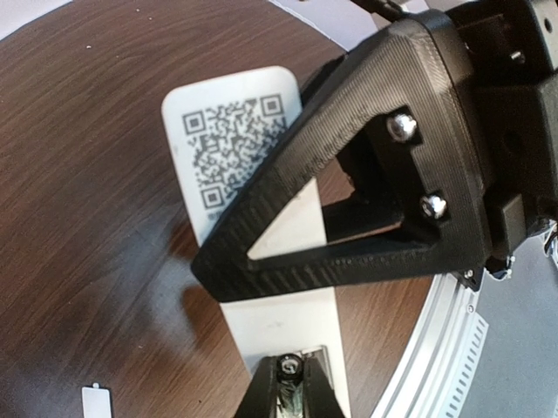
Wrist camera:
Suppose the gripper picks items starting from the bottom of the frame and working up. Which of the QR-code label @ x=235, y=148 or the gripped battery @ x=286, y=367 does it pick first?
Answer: The gripped battery.
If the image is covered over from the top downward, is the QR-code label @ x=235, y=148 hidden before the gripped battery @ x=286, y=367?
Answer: Yes.
